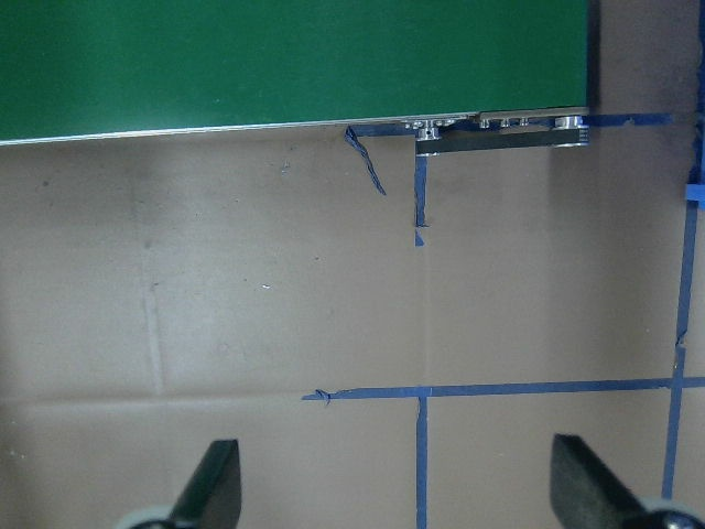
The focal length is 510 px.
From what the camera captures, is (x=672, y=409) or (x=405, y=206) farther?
(x=672, y=409)

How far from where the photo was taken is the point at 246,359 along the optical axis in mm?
478

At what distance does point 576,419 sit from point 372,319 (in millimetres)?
217

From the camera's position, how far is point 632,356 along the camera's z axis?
474 millimetres

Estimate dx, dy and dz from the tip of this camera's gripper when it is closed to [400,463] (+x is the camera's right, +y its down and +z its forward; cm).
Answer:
(3.2, 13.4, 33.5)

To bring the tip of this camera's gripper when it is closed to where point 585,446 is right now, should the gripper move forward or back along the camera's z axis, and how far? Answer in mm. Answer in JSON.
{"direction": "back", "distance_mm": 24}

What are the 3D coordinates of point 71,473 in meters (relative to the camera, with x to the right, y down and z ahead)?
(-0.278, 0.205, 0.500)

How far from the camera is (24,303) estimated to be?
18.47 inches

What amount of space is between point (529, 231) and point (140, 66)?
339 mm

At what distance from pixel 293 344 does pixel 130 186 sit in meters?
0.201

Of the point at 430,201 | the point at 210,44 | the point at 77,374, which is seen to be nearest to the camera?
the point at 210,44

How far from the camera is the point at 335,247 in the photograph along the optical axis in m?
0.458

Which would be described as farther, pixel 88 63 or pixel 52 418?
pixel 52 418

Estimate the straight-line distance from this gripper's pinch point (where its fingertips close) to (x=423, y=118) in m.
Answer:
0.270

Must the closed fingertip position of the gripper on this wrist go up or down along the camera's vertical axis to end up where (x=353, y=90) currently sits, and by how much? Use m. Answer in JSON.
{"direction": "up", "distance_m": 0.182}

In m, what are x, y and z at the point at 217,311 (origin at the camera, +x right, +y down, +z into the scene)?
(-0.126, 0.043, 0.469)

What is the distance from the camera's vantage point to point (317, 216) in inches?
17.85

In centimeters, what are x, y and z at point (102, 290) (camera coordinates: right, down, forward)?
(-22.9, 2.4, 46.6)

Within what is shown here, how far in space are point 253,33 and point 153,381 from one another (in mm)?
322

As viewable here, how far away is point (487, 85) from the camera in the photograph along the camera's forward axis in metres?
0.365

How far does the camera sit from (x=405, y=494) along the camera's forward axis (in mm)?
501

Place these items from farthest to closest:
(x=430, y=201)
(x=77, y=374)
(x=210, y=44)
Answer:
1. (x=77, y=374)
2. (x=430, y=201)
3. (x=210, y=44)

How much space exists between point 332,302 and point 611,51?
32.0 cm

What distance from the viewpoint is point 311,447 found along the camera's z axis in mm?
493

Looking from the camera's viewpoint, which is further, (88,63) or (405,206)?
(405,206)

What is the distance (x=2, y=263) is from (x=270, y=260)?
244 millimetres

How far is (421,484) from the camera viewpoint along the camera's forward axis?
1.634 ft
